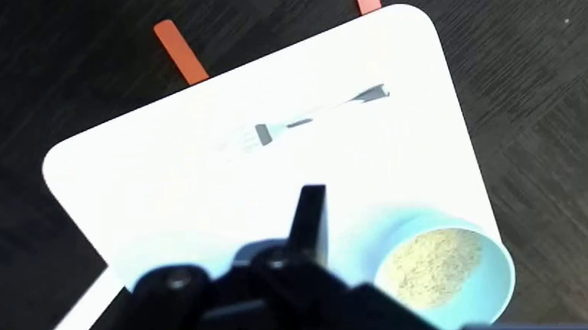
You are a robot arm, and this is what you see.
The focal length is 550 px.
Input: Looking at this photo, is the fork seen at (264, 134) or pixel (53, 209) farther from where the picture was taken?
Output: pixel (53, 209)
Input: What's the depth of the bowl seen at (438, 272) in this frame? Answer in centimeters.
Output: about 65 centimetres
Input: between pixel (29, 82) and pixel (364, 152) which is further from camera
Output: pixel (29, 82)
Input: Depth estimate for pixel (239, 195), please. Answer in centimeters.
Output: about 60 centimetres
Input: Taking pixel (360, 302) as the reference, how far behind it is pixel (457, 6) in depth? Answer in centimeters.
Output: about 107 centimetres
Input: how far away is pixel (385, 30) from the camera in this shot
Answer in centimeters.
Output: about 53 centimetres
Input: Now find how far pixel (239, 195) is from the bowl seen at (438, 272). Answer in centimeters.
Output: about 25 centimetres
